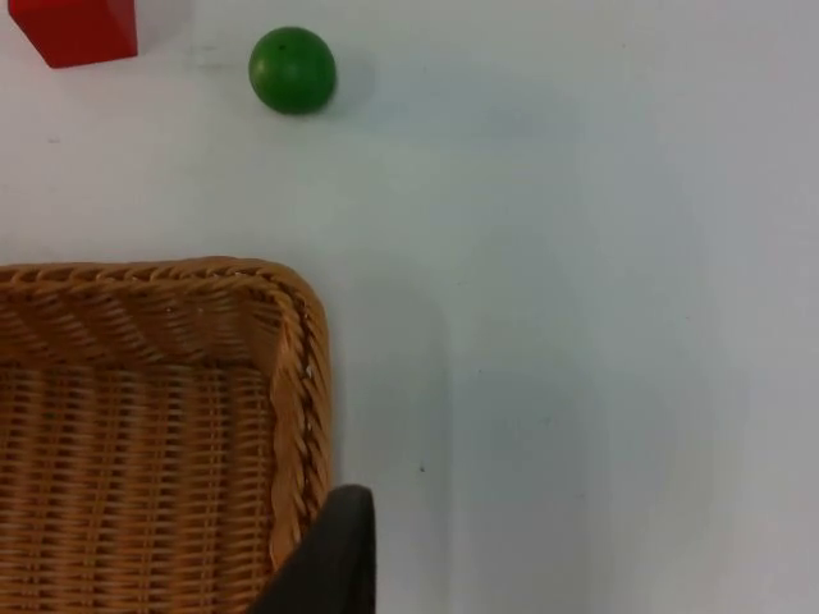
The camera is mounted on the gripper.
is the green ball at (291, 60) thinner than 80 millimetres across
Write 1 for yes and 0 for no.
1
